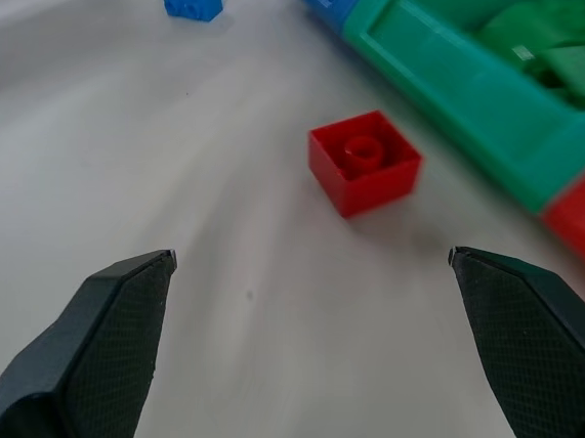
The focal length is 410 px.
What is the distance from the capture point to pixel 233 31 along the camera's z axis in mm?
273

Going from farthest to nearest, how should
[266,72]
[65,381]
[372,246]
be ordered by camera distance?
1. [266,72]
2. [372,246]
3. [65,381]

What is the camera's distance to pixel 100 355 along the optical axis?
0.063 m

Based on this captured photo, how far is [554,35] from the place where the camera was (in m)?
0.177

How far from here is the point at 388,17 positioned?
171mm

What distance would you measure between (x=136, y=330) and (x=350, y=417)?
2.93 inches

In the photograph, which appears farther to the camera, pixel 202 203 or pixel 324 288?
pixel 202 203

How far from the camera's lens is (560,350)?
0.062m

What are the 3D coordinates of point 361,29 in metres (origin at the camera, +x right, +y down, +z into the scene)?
(0.030, -0.083, 0.178)

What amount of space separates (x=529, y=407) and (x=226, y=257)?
116mm

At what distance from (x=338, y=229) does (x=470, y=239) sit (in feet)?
0.169

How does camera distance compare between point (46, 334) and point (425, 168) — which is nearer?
point (46, 334)

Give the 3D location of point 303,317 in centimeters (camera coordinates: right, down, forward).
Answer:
(0.4, 3.5, 14.3)

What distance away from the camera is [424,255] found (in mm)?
154

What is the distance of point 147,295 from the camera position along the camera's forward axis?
0.275 ft

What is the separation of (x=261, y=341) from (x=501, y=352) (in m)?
0.081

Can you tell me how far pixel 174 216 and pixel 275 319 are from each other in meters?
0.067

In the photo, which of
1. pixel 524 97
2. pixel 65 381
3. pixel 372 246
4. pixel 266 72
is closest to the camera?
pixel 65 381

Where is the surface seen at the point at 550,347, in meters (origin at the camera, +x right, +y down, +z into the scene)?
(0.042, 0.021, 0.065)

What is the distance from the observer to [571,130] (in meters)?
0.119

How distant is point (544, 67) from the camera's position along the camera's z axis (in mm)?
158

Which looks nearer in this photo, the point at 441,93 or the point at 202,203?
the point at 441,93
